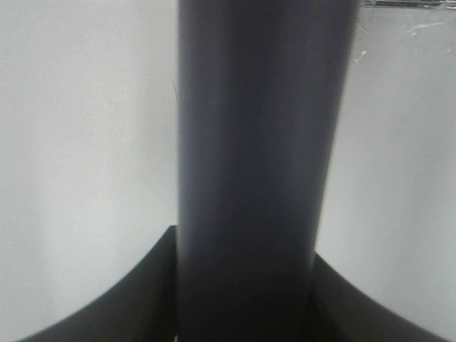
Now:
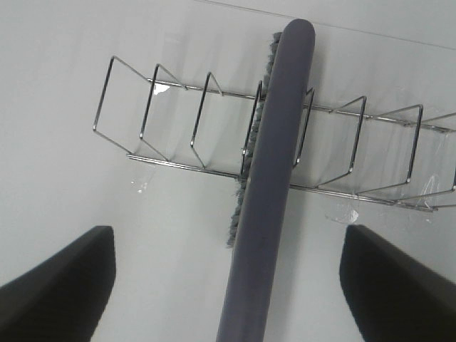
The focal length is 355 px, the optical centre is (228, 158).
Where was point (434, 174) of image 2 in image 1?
out of view
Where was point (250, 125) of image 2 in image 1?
out of view
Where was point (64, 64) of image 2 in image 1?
out of view
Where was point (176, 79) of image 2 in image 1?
out of view
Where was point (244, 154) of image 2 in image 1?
out of view
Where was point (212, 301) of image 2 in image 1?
[128, 217]
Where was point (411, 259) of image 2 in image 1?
on the gripper
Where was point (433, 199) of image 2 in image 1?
out of view
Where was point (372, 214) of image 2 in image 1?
[390, 27]
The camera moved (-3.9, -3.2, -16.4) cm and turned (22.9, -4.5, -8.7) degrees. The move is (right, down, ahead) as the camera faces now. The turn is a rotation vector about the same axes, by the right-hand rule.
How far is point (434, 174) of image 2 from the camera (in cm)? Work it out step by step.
Same point in image 1: out of view, so can't triangulate
Estimated depth ≈ 36.0 cm
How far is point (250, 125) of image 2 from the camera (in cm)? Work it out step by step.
Same point in image 1: out of view, so can't triangulate
Estimated depth ≈ 36.3 cm
